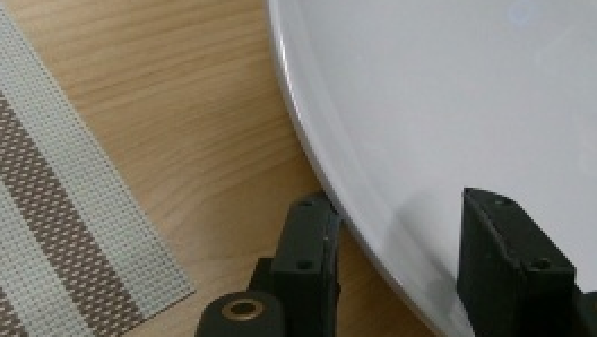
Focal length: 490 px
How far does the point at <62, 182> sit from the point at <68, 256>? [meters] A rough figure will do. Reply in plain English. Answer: A straight line from the point at <68, 256> to the point at <62, 182> would be 0.02 m long.
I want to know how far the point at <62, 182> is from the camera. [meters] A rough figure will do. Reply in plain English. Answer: Looking through the camera, the point at <62, 182> is about 0.14 m away.
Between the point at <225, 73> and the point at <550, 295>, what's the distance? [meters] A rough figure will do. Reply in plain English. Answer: The 3D distance between the point at <225, 73> and the point at <550, 295> comes to 0.14 m.
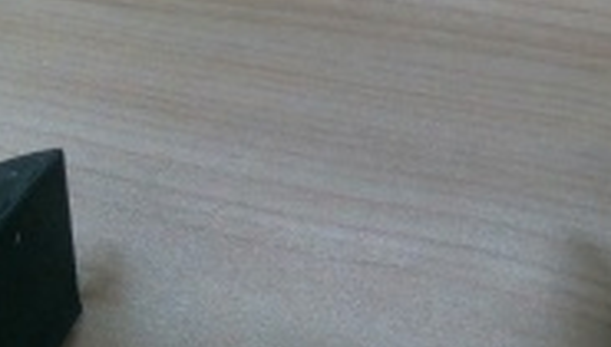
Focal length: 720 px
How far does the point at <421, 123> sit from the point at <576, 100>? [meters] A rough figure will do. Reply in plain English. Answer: A straight line from the point at <576, 100> to the point at <421, 123> would be 0.03 m long.
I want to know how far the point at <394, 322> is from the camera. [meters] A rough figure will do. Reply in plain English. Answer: Looking through the camera, the point at <394, 322> is about 0.10 m away.
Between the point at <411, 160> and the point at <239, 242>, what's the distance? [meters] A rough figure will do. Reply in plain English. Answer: The 3D distance between the point at <411, 160> and the point at <239, 242> comes to 0.03 m.
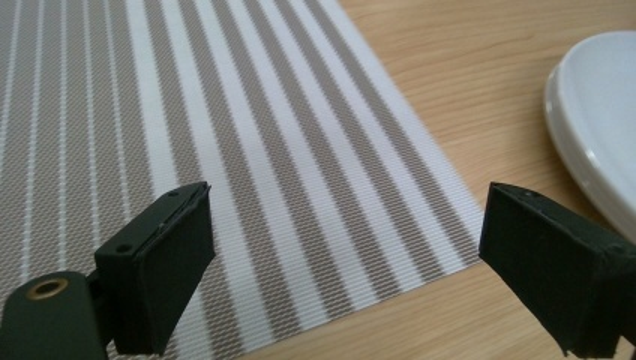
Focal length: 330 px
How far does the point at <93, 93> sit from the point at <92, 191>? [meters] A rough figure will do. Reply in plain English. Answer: A straight line from the point at <92, 191> to the point at <93, 93> would be 0.06 m long.
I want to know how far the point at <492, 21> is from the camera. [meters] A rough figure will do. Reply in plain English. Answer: Looking through the camera, the point at <492, 21> is about 0.27 m away.
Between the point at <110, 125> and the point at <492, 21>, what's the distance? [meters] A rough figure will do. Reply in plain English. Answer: The 3D distance between the point at <110, 125> and the point at <492, 21> comes to 0.29 m.
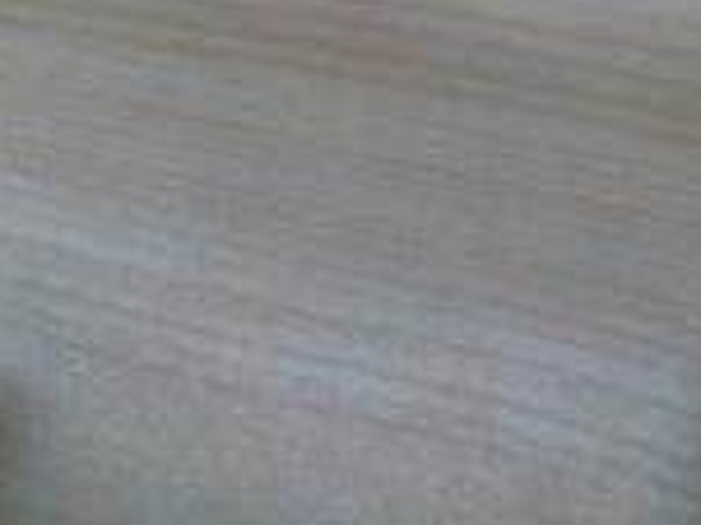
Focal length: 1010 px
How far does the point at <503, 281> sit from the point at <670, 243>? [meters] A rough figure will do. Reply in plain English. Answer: A straight line from the point at <670, 243> to the point at <503, 281> would be 0.02 m long.
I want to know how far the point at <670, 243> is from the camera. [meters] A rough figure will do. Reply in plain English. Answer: Looking through the camera, the point at <670, 243> is about 0.11 m away.
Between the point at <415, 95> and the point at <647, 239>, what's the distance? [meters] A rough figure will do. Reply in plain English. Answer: The 3D distance between the point at <415, 95> and the point at <647, 239> comes to 0.03 m.
